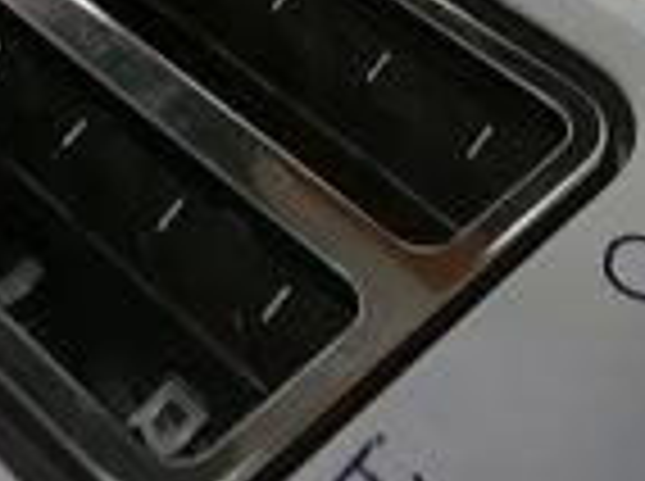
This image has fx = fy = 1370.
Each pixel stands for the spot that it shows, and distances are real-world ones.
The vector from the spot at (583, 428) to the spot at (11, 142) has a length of 13.2 cm.
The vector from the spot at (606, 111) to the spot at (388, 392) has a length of 6.0 cm.
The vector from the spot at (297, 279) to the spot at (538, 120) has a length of 4.8 cm.
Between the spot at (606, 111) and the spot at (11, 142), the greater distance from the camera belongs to the spot at (11, 142).
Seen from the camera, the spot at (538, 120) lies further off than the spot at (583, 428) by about 4.0 cm.
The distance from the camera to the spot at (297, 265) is 21.1 cm.
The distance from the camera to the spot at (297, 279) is 21.3 cm.
